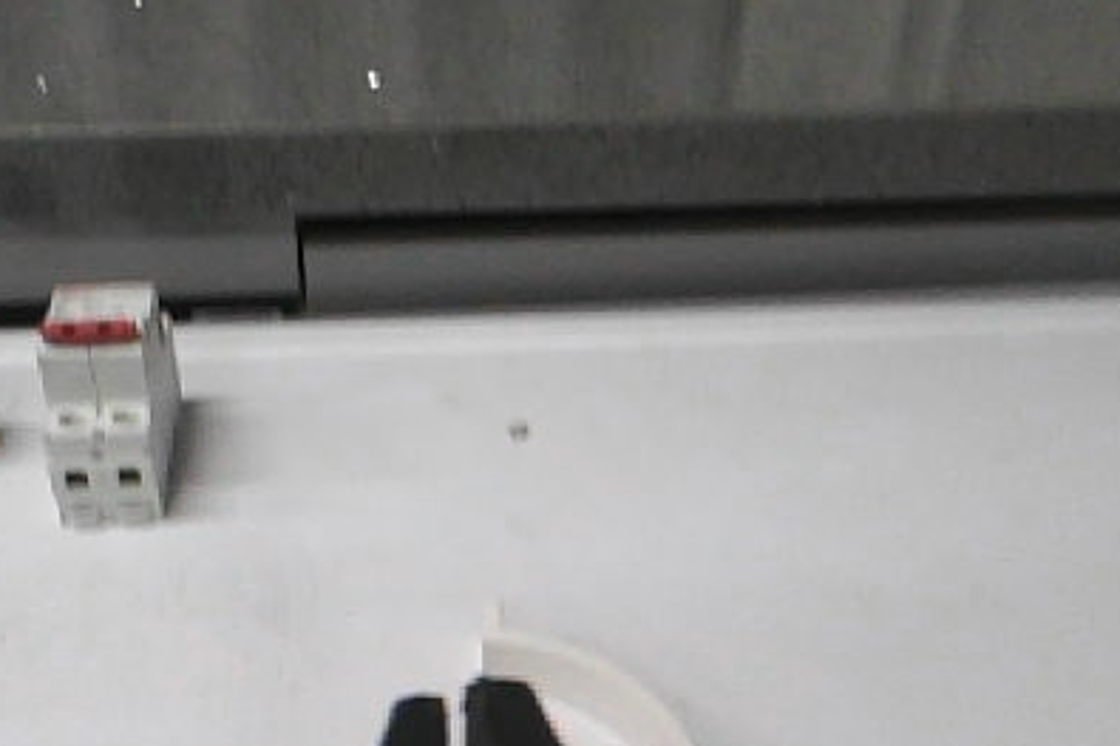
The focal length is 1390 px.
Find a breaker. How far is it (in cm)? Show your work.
Position in the image: (109, 347)
Edges: (110, 285), (110, 523)
Span in the image = 523 - 285 = 238 px
Real span ~ 8.3 cm
Depth = focal length * real span / span in the image = 1390 * 8.3 / 238 = 48.5 cm
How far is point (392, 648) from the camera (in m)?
0.443
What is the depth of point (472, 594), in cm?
46.2
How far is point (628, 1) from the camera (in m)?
0.667
